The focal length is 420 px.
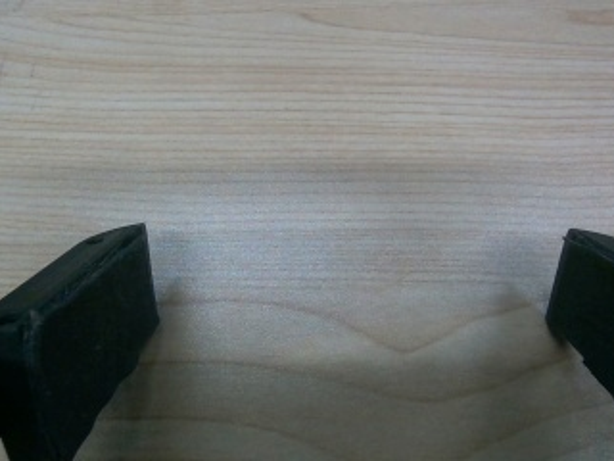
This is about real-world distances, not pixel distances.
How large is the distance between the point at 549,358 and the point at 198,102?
4.50 inches

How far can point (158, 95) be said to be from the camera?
0.127m

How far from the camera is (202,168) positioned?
0.377ft

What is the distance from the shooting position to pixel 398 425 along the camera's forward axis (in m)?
0.088

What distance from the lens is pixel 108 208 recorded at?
112 mm

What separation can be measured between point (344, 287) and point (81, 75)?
0.105m

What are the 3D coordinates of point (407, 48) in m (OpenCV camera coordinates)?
(0.033, -0.059, 0.134)

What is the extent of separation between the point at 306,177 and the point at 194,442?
69mm

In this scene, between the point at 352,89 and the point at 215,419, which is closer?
the point at 215,419

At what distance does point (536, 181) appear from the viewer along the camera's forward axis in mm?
111

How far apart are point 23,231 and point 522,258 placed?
128 millimetres

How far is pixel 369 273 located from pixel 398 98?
57 millimetres

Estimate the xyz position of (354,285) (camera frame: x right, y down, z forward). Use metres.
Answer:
(0.011, 0.013, 0.100)

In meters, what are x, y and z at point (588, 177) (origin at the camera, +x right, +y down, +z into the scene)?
(0.076, -0.014, 0.111)

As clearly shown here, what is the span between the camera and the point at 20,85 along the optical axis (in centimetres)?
12.9

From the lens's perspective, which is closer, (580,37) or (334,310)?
(334,310)

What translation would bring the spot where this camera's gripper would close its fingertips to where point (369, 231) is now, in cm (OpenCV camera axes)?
(0.5, -0.7, -0.8)

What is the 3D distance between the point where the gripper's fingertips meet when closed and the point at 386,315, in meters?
0.022

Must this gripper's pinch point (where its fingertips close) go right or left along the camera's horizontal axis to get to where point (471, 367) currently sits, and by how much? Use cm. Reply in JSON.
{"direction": "right", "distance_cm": 2.5}

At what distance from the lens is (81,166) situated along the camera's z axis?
0.117m

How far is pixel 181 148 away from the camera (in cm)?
11.8

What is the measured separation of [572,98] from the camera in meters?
0.124

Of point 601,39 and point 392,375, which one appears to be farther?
point 601,39

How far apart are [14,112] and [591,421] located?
16.9 cm

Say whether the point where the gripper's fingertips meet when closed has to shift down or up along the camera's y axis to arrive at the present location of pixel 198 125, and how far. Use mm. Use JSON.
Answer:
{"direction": "up", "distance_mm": 38}
